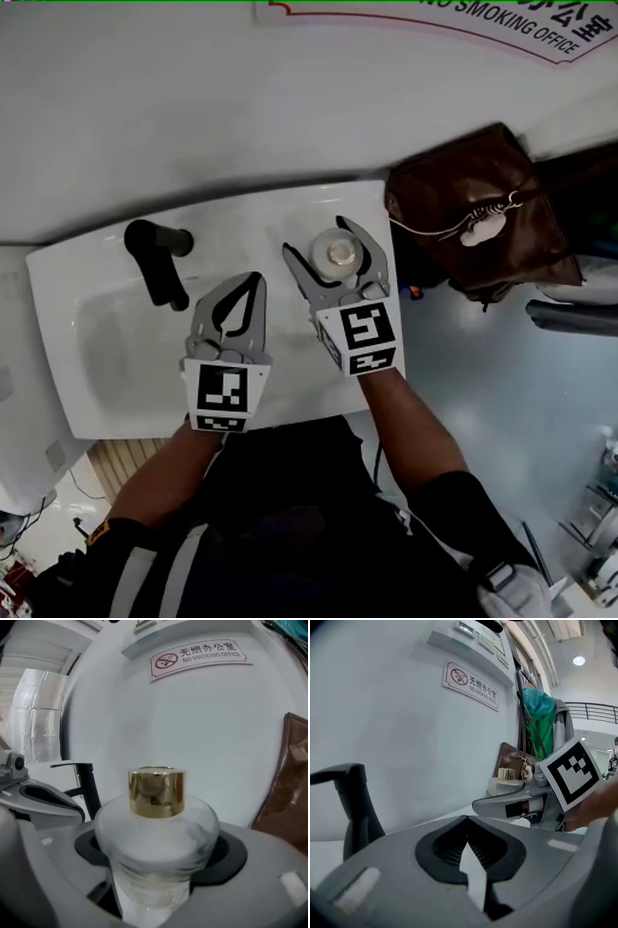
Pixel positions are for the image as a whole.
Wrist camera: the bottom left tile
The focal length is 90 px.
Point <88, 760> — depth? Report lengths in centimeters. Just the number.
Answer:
36.8
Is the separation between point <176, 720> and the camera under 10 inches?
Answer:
Yes.
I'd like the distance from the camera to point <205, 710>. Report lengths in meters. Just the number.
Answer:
0.140
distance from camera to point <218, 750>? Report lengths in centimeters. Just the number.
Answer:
14.3
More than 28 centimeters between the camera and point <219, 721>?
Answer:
No.
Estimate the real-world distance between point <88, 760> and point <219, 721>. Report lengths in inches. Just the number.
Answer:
18.8
